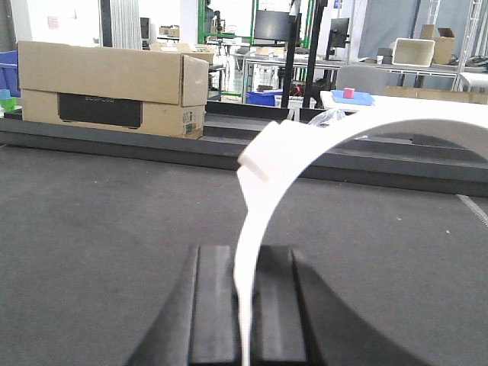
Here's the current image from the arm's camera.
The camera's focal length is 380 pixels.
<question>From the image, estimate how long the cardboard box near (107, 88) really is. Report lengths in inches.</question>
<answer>20.3 inches</answer>
